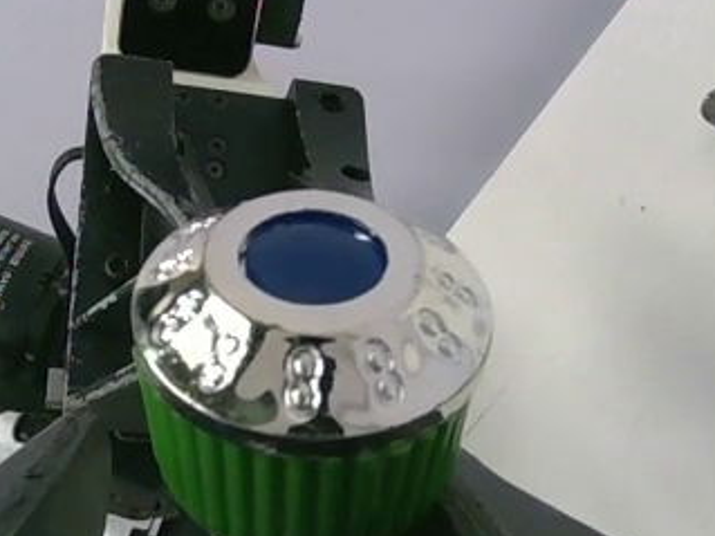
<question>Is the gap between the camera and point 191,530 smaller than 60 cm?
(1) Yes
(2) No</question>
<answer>(1) Yes</answer>
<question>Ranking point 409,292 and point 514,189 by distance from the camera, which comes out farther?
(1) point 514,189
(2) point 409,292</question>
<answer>(1) point 514,189</answer>
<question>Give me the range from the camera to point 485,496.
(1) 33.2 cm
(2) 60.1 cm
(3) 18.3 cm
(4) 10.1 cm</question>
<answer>(4) 10.1 cm</answer>
